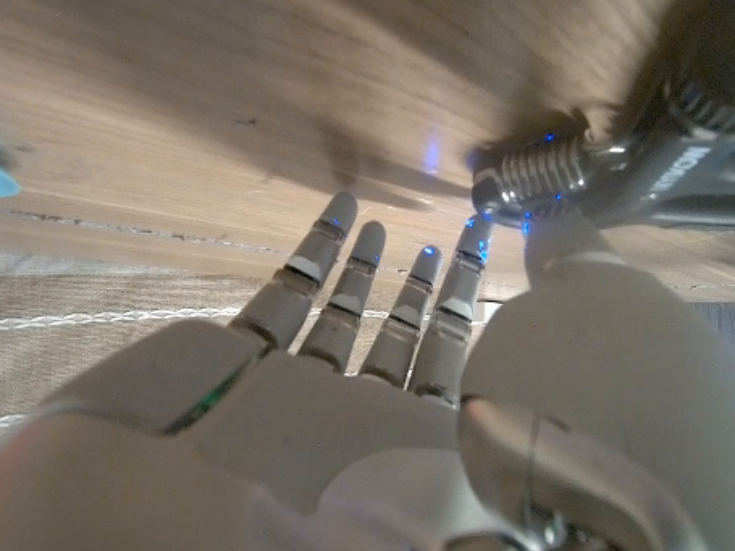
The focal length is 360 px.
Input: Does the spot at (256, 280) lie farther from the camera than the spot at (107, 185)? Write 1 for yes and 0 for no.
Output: 1
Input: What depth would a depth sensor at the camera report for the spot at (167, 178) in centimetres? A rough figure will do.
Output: Roughly 18 centimeters.
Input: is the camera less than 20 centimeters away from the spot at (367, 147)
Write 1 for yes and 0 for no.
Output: 1
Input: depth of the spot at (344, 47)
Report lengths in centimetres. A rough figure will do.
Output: Roughly 9 centimeters.
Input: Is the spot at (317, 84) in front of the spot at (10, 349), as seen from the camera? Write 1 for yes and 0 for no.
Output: 1
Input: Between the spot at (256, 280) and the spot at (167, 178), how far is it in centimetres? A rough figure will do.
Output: Roughly 42 centimeters.
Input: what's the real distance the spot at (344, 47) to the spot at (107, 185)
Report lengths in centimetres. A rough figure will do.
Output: Roughly 17 centimeters.
